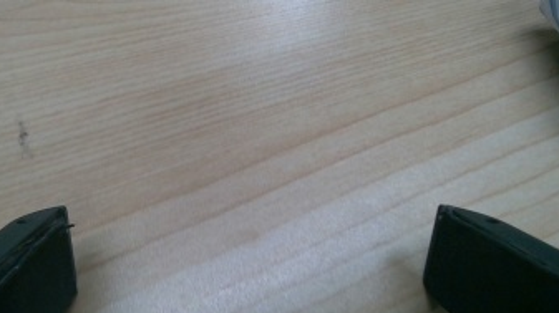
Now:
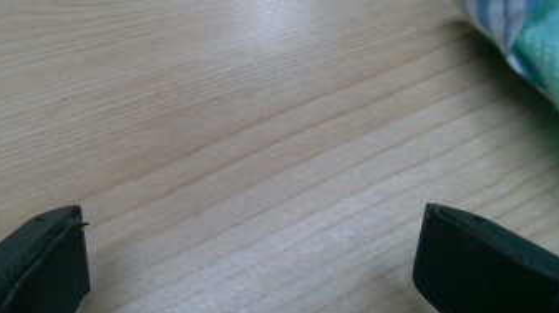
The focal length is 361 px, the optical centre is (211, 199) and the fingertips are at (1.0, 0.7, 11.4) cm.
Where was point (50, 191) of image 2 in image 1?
[92, 203]
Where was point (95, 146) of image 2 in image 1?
[141, 154]
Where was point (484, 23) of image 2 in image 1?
out of view
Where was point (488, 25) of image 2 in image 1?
out of view
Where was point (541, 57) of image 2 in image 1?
out of view
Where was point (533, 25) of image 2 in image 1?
out of view
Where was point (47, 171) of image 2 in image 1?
[87, 180]
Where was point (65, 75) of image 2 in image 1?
[106, 71]
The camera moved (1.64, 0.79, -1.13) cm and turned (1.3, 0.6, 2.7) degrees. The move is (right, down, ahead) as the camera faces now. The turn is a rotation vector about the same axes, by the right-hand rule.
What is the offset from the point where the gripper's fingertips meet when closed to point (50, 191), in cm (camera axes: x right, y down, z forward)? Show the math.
Match in image 1: (92, 203)
Lens distortion: small
Without the rotation = (92, 203) rotated by (-1.3, -0.6, -2.7) degrees = (88, 217)
Disparity in x = 88 − 50 = 38 px
Pixels from centre = 88 − 211 = -123 px
Depth = (focal length × move right − pixels from centre × move ahead) / disparity = (361 × 1.64 − (-123) × (-1.13)) / 38 = (592.04 − 138.99) / 38 = 453.05 / 38 = 11.9 cm
Right of the camera = (x − centre x) × depth / focal length = (50 − 211) × 11.9 / 361 = -5.3 cm
Down from the camera = (y − centre y) × depth / focal length = (191 − 199) × 11.9 / 361 = -0.3 cm
From the fingertips = (right, down, depth) − fingertips = (-5.3, -0.3, 11.9) − (1.0, 0.7, 11.4) = (-6.3, -1.0, 0.5) cm
Between the fingers? no
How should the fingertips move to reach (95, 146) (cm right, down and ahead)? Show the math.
Match in image 1: (141, 154)
Lens distortion: small
Without the rotation = (141, 154) rotated by (-1.3, -0.6, -2.7) degrees = (135, 166)
Disparity in x = 135 − 95 = 40 px
Pixels from centre = 135 − 211 = -76 px
Depth = (focal length × move right − pixels from centre × move ahead) / disparity = (361 × 1.64 − (-76) × (-1.13)) / 40 = (592.04 − 85.88) / 40 = 506.16 / 40 = 12.7 cm
Right of the camera = (x − centre x) × depth / focal length = (95 − 211) × 12.7 / 361 = -4.1 cm
Down from the camera = (y − centre y) × depth / focal length = (146 − 199) × 12.7 / 361 = -1.9 cm
From the fingertips = (right, down, depth) − fingertips = (-4.1, -1.9, 12.7) − (1.0, 0.7, 11.4) = (-5.1, -2.6, 1.3) cm
Between the fingers? no
